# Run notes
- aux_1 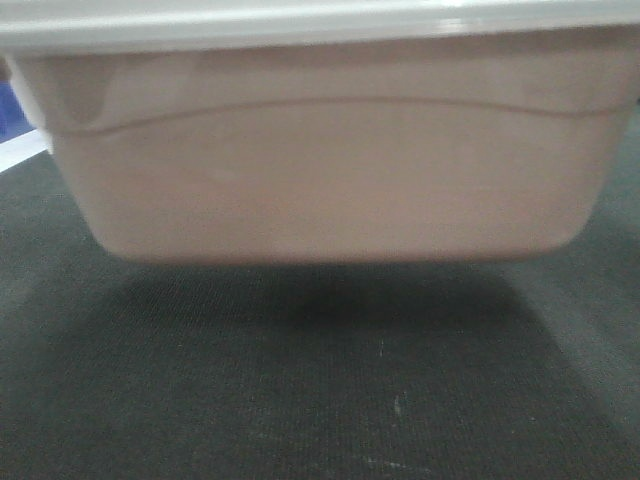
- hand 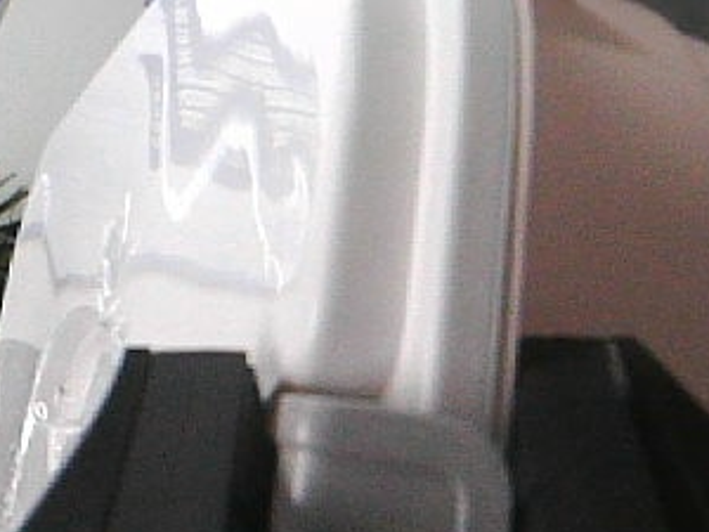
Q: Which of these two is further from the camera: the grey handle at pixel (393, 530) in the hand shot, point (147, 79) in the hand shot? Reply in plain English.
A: Point (147, 79) in the hand shot is further.
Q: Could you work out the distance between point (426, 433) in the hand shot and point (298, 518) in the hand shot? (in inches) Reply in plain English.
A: I'd say 0.5 in.
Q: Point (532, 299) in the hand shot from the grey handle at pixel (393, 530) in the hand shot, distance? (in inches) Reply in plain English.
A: The distance is about 1.9 in.
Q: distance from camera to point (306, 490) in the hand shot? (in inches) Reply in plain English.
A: About 3.6 in.
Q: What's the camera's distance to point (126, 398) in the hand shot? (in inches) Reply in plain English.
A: It's roughly 3.9 in from the lens.
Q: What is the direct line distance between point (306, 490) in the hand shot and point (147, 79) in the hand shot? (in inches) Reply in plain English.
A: 4.4 in
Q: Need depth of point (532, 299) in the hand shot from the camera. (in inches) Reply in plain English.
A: That's 5.3 in.
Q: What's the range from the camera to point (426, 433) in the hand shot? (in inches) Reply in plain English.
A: Around 3.7 in.
